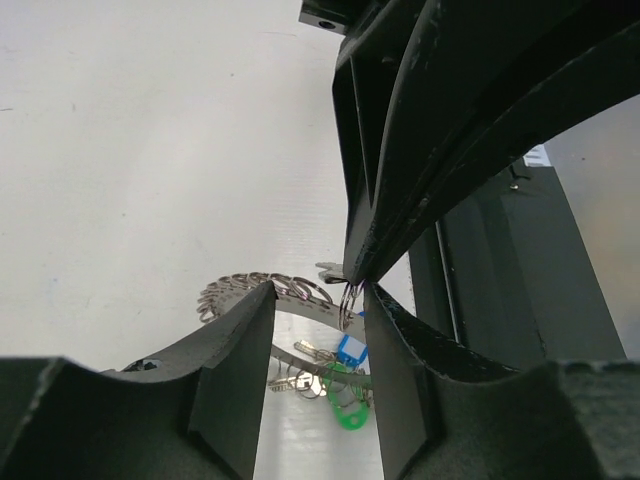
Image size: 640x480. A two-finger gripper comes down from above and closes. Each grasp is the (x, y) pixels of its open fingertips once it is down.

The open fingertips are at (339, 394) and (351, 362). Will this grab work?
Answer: Yes

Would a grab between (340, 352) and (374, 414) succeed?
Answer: No

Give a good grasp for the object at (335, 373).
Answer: [[340, 400], [349, 358]]

